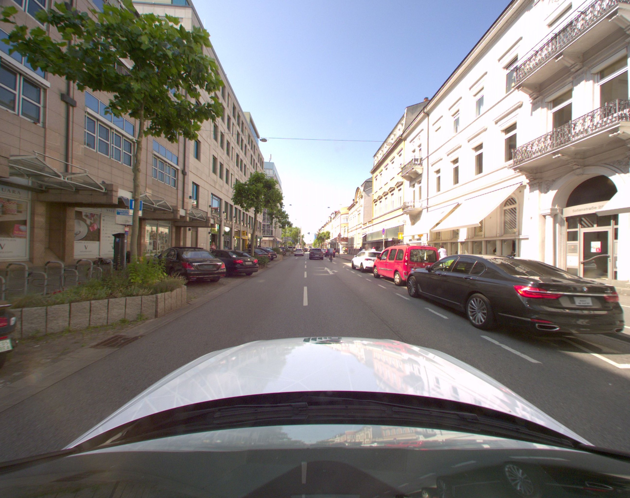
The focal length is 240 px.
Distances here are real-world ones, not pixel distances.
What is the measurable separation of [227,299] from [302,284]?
3.46 m

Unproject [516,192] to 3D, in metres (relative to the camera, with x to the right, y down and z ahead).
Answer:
(10.59, -2.93, 12.69)

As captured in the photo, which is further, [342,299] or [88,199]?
[88,199]

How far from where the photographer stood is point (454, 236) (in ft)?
61.1

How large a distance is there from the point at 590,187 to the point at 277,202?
16.8m

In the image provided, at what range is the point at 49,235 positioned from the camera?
1192 centimetres

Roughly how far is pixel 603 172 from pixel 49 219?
80.9 ft

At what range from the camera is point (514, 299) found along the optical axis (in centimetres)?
395

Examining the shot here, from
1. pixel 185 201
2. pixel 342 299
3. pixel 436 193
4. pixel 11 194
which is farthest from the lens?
pixel 185 201

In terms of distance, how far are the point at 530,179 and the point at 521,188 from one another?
0.87 meters

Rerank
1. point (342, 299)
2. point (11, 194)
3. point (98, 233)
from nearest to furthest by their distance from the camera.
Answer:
1. point (342, 299)
2. point (11, 194)
3. point (98, 233)

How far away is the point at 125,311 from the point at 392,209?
30913 millimetres

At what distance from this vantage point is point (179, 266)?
9.01 metres

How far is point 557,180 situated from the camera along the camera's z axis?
1056cm

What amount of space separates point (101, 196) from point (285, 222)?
37786 millimetres

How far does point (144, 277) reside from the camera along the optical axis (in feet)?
18.5

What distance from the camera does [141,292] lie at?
206 inches

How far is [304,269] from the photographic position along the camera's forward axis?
55.9 feet

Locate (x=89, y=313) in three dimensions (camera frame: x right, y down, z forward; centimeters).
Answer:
(-441, 124, 451)

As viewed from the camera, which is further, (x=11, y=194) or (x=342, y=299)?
(x=11, y=194)

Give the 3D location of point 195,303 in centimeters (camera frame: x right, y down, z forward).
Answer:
(-355, 158, 672)

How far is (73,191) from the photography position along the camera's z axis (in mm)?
10671

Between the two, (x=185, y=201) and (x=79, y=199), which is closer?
(x=79, y=199)
